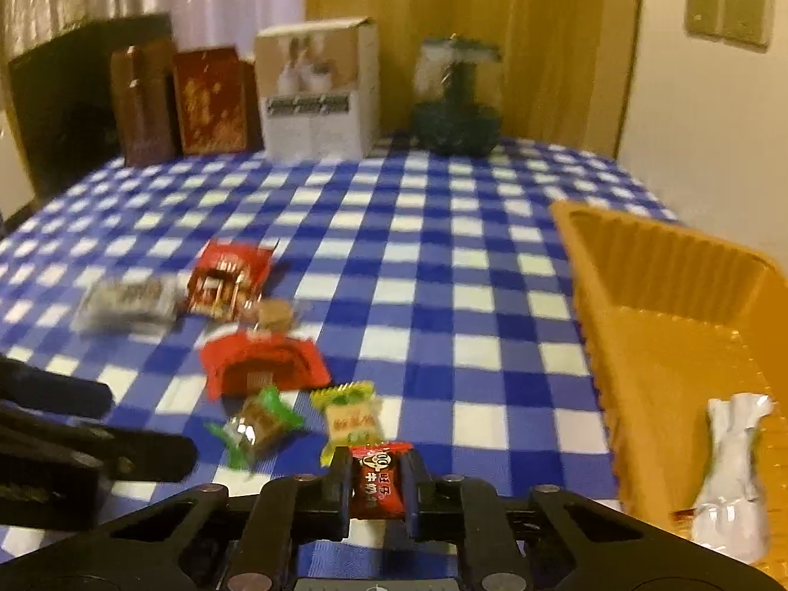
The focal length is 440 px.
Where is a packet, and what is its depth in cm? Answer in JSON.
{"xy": [266, 420], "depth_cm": 20.1}
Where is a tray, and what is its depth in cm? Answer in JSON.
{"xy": [685, 316], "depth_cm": 27.8}
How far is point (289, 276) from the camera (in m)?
0.32
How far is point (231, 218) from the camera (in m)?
0.40
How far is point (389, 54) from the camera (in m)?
0.53
